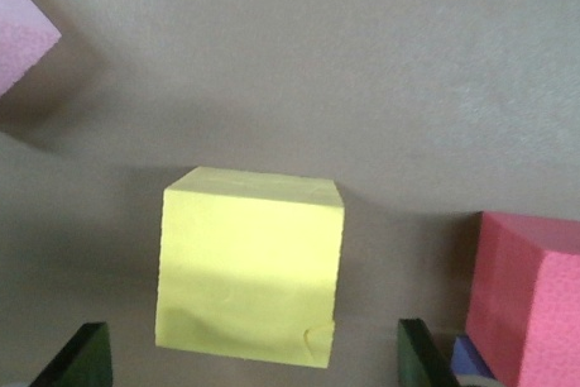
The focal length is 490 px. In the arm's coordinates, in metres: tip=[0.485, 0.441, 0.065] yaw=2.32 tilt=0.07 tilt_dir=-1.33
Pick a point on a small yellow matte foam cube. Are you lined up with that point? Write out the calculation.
Small yellow matte foam cube: pixel (249, 239)
Going straight down, the gripper lands at: (258, 313)
Offset right in the image ≈ -0.002 m
Offset up in the image ≈ 0.028 m
Image right, in the arm's axes = (cos(yaw), sin(yaw)) = (cos(2.32), sin(2.32)) = (-0.681, 0.732)
Image up, in the arm's axes = (-sin(yaw), cos(yaw)) = (-0.732, -0.681)
Move = offset right · image right + offset up · image up = -0.002 · (-0.681, 0.732) + 0.028 · (-0.732, -0.681) = (-0.019, -0.021) m
New position = tip + move = (0.485, 0.441) + (-0.019, -0.021) = (0.466, 0.420) m
Distance to move = √((-0.019)² + (-0.021)²) = 0.028 m
Lined up (within 0.02 m)? 0.028 ≥ 0.02, so no
